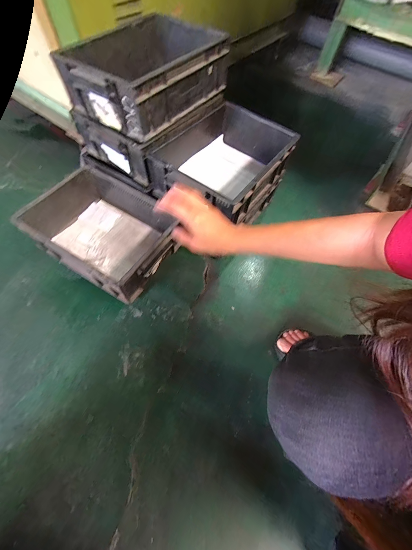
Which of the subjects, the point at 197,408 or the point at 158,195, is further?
the point at 158,195

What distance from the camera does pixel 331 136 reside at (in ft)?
4.01

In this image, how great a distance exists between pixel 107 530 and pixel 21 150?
3.407ft

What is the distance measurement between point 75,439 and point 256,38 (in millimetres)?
1576

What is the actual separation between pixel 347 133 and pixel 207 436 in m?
1.45

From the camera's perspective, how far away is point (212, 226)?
0.38 metres

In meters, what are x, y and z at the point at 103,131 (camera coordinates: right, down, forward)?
(-0.247, -0.349, 0.582)

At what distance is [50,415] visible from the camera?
484 millimetres

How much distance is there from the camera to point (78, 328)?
576 millimetres

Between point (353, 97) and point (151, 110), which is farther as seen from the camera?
point (353, 97)

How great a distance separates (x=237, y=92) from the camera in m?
1.23

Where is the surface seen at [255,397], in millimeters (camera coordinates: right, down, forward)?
(108, 267, 510)

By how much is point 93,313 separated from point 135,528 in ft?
1.38

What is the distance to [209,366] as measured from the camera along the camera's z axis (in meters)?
0.54

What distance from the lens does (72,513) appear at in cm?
40.3

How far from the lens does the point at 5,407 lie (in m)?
0.49

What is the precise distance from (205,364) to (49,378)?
1.119ft

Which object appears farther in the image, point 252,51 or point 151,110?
point 252,51

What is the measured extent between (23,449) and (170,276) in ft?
1.46

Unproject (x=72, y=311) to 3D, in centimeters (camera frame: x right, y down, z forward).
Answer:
(-33.0, 9.1, 59.5)

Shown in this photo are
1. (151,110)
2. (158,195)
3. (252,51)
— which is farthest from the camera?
(252,51)

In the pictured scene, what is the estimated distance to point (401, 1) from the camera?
863 mm

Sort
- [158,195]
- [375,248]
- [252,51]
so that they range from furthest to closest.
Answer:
[252,51]
[158,195]
[375,248]
